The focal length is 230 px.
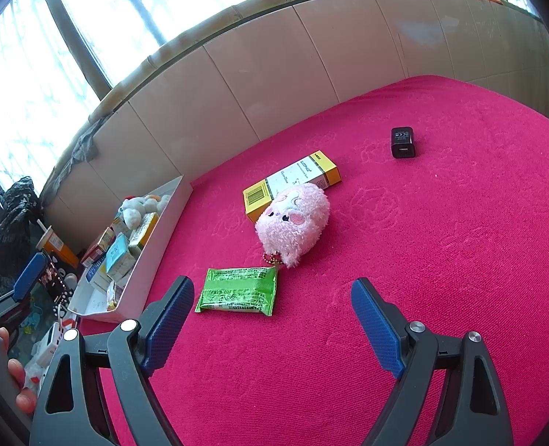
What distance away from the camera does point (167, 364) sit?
182mm

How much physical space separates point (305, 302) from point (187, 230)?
0.801 ft

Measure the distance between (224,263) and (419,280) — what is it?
0.648 feet

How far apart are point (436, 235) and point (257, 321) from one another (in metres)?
0.167

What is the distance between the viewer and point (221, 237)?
29.0 centimetres

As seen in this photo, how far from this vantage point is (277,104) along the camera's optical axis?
1.394 feet

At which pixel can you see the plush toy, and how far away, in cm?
(293, 222), 18.8 cm

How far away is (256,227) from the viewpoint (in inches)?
8.35

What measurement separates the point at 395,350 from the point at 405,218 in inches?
5.69

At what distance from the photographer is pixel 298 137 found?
396 mm

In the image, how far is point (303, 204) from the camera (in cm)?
19.4

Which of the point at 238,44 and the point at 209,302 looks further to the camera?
the point at 238,44

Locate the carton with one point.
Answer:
[323, 168]

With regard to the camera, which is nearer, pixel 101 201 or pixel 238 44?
pixel 238 44

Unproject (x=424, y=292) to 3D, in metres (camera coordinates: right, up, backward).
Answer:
(0.106, -0.049, -0.129)

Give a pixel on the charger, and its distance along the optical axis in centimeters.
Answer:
(403, 142), 21.9 centimeters

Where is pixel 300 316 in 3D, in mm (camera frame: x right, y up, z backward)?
(20, -73, -166)

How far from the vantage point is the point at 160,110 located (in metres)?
0.393

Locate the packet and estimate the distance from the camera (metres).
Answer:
[238,289], 0.198 metres

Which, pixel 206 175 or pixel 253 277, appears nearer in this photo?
pixel 253 277

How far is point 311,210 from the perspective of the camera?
19.1cm
